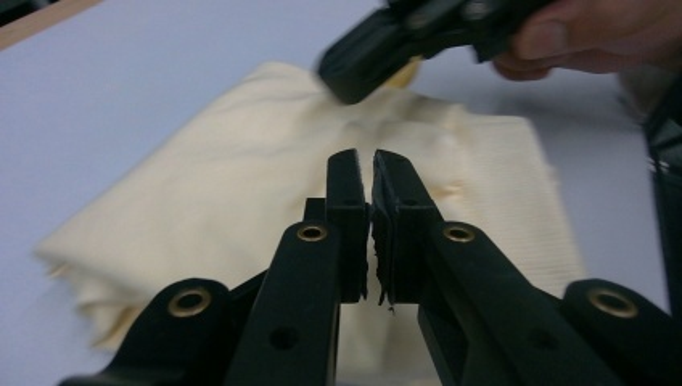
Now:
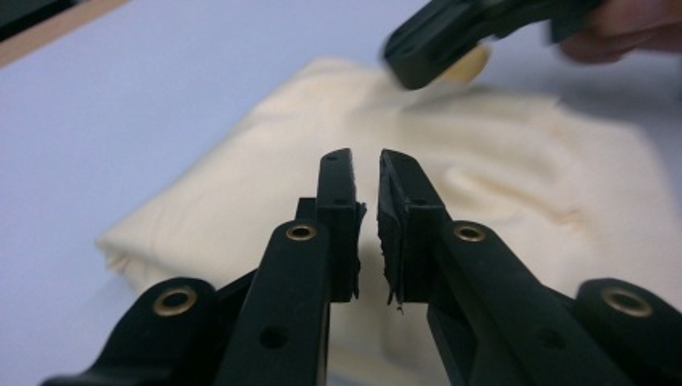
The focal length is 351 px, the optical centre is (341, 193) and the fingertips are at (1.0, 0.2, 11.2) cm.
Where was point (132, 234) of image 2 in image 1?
[71, 241]
